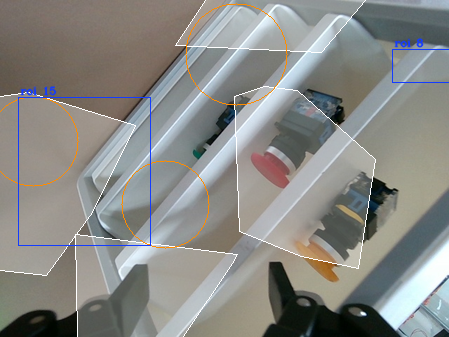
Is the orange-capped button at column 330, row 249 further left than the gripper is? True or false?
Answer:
False
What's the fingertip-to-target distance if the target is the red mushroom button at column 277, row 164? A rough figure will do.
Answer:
Roughly 94 millimetres
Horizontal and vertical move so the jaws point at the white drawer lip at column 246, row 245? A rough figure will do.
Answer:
Right: 23 millimetres / up: 16 millimetres
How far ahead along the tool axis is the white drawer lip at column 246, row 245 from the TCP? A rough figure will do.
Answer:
Roughly 5 millimetres
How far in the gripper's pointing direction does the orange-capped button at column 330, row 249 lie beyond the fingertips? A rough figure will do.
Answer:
Roughly 31 millimetres
